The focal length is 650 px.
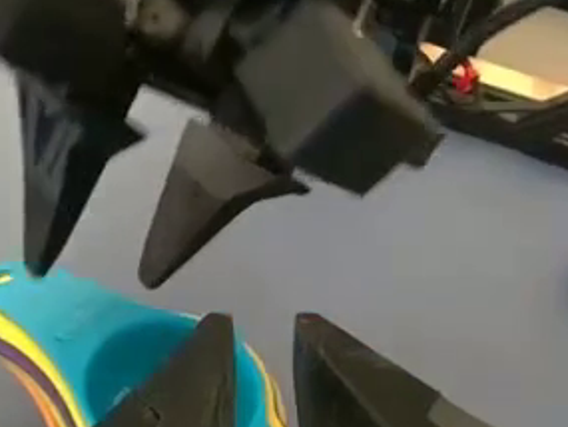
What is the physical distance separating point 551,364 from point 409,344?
0.081 metres

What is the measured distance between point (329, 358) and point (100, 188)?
0.349m

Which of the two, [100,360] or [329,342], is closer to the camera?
[329,342]

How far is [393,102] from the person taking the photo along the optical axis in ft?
0.605

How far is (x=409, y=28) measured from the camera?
55.6cm

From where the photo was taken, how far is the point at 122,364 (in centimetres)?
23.2

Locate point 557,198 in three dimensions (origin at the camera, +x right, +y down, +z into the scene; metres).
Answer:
(0.206, -0.011, 0.521)

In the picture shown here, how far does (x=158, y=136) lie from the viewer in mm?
473

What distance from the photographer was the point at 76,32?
0.546 ft

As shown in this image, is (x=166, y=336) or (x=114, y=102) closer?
(x=114, y=102)

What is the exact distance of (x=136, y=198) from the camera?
0.410 m

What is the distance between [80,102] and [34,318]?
0.095 meters

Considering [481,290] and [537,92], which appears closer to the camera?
[481,290]

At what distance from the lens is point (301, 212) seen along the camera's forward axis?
0.436 metres

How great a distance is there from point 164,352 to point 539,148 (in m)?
0.423

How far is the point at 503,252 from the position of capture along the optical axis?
451 mm

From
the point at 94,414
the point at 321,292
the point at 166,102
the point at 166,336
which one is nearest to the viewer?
the point at 94,414

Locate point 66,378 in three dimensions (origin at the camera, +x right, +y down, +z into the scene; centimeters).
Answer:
(-7.6, 5.7, 21.6)

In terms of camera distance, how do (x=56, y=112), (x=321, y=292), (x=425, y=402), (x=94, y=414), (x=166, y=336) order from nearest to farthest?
(x=425, y=402) < (x=56, y=112) < (x=94, y=414) < (x=166, y=336) < (x=321, y=292)

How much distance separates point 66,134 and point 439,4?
1.359 feet

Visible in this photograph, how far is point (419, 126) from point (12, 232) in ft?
0.857

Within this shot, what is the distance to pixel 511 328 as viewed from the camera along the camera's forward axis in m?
0.392

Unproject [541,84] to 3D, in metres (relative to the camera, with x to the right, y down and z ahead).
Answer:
(0.242, -0.122, 0.650)
